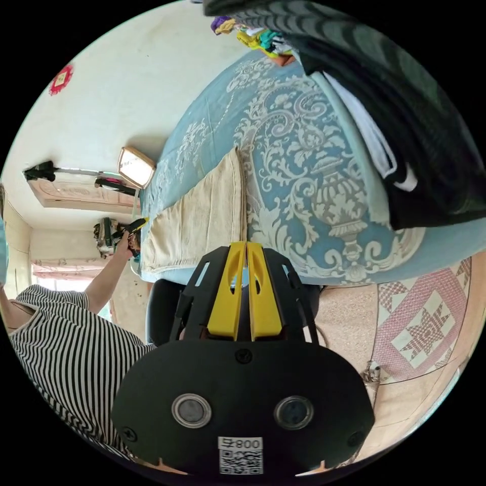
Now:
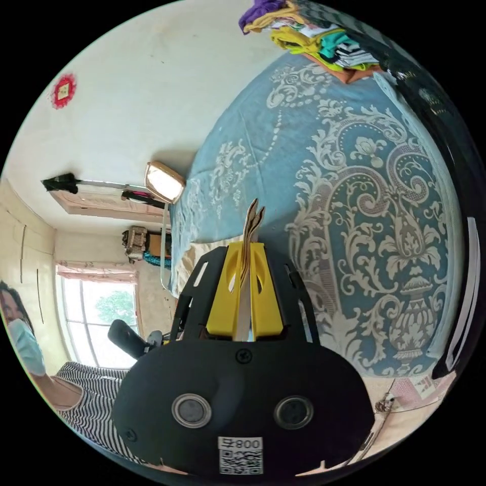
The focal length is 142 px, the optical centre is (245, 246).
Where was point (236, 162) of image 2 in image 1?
[197, 135]
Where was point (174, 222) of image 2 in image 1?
[144, 206]
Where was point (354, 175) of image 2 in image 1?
[271, 117]
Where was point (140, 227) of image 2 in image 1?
[112, 219]
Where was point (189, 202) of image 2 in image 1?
[157, 181]
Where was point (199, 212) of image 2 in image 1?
[166, 186]
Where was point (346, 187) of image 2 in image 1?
[265, 125]
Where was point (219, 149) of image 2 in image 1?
[187, 129]
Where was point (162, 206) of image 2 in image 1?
[133, 193]
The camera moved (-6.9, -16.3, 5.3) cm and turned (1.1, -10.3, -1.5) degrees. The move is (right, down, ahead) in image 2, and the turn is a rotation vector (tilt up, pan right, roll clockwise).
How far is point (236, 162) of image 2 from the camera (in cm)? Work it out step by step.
Same point in image 1: (197, 135)
Lens distortion: too large to triangulate
Depth ≈ 46.6 cm
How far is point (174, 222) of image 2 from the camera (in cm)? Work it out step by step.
Same point in image 1: (144, 206)
Lens distortion: too large to triangulate
Depth ≈ 133.7 cm
